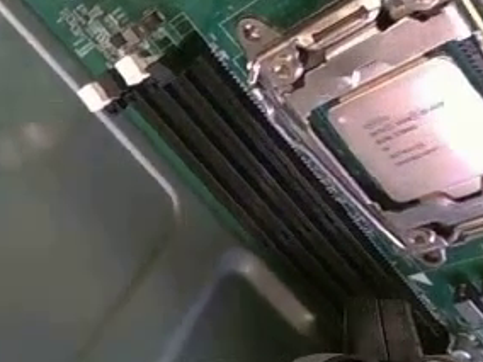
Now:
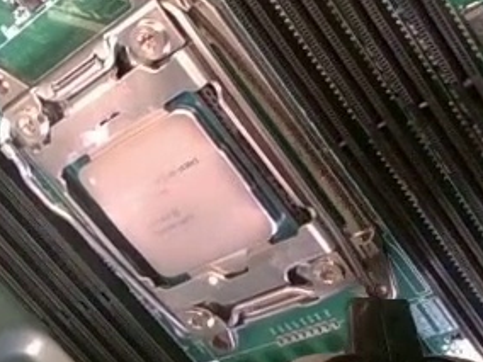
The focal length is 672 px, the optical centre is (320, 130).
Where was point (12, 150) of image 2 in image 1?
[260, 93]
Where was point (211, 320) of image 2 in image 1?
[432, 238]
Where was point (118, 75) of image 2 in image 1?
[381, 26]
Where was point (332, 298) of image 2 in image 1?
out of view
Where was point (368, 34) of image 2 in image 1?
out of view
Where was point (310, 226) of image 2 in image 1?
out of view
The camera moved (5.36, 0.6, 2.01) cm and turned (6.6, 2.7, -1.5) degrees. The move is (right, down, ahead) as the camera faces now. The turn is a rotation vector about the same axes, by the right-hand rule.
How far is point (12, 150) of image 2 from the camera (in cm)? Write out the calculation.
In image 1: (260, 93)
Lens distortion: small
Without the rotation = (260, 93) rotated by (-6.6, -2.7, 1.5) degrees = (228, 169)
Parallax in x = 228 - 12 = 216 px
Pixels from centre = 228 - 320 = -92 px
Depth = (focal length * move right - pixels from centre * move ahead) / parallax = (672 * 5.36 - (-92) * 2.01) / 216 = (3601.92 - (-184.92)) / 216 = 3786.84 / 216 = 17.5 cm
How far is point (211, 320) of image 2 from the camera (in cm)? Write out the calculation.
In image 1: (432, 238)
Lens distortion: small
Without the rotation = (432, 238) rotated by (-6.6, -2.7, 1.5) degrees = (398, 321)
Parallax in x = 398 - 211 = 187 px
Pixels from centre = 398 - 320 = 78 px
Depth = (focal length * move right - pixels from centre * move ahead) / parallax = (672 * 5.36 - 78 * 2.01) / 187 = (3601.92 - 156.78) / 187 = 3445.14 / 187 = 18.4 cm
